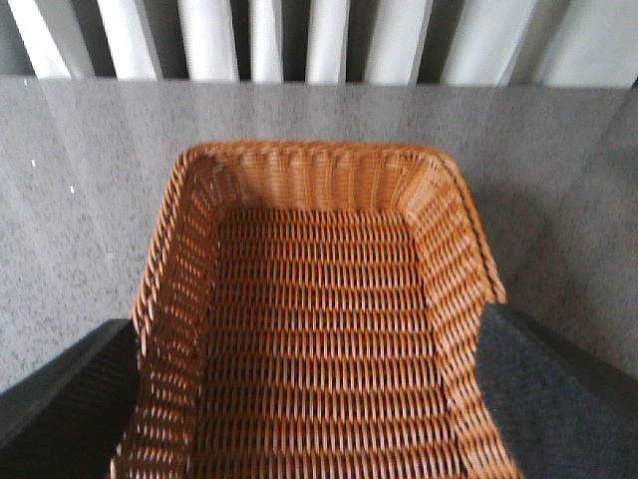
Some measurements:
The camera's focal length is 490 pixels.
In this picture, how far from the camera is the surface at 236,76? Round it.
roughly 62cm
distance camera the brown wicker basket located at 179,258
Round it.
roughly 36cm
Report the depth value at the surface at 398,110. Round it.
roughly 59cm
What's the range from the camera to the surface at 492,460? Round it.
roughly 29cm
